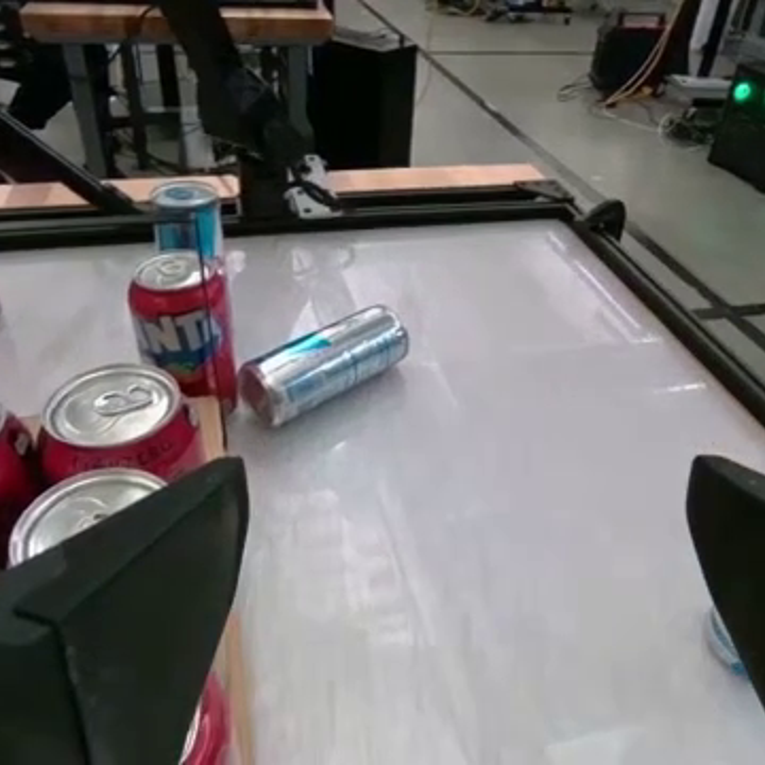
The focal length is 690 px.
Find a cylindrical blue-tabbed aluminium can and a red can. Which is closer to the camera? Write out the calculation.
Cylindrical blue-tabbed aluminium can: pixel (179, 200), depth ≈ 52.2 cm
Red can: pixel (179, 290), depth ≈ 44.8 cm
Compare the depths: 44.8 < 52.2
Closer: red can
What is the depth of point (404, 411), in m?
0.551
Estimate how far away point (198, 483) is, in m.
0.093
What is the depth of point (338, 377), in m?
0.525
